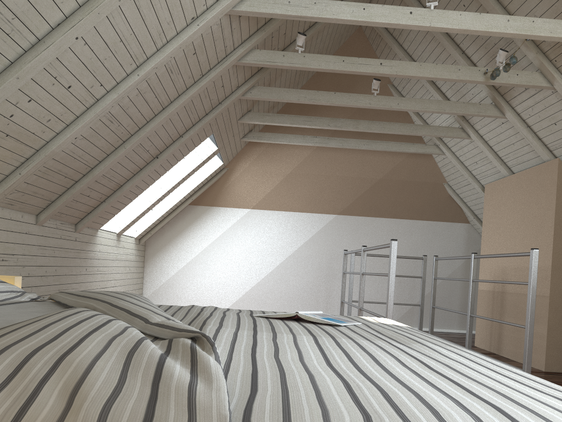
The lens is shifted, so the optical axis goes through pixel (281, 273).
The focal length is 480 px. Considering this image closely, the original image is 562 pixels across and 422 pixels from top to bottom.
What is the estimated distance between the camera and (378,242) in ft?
18.6

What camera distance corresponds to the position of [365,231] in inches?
223

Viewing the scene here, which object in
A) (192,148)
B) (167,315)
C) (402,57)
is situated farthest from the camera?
(402,57)

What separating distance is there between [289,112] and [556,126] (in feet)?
8.16

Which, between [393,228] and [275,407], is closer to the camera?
[275,407]

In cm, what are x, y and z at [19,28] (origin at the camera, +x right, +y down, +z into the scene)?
(-85, -80, 157)

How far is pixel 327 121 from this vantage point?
165 inches

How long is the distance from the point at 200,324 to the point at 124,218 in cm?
354

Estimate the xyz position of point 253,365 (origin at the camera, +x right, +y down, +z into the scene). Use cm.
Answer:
(-5, 15, 78)

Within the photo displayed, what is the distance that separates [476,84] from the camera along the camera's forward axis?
12.2ft

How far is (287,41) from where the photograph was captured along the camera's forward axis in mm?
3420

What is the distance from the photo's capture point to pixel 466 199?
17.4 ft

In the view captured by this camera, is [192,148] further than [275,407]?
Yes

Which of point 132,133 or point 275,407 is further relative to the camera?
point 132,133

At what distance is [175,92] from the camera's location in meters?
2.81

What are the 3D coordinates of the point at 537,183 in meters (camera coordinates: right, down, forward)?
(1.98, -0.69, 3.72)

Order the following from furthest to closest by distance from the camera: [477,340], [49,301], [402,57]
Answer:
[477,340]
[402,57]
[49,301]

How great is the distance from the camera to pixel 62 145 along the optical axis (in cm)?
231

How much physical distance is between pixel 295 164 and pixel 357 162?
0.67 metres

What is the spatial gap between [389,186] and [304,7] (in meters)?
3.25

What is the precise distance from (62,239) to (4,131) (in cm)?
138

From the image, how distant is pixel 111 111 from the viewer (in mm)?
2457

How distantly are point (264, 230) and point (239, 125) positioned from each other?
154cm
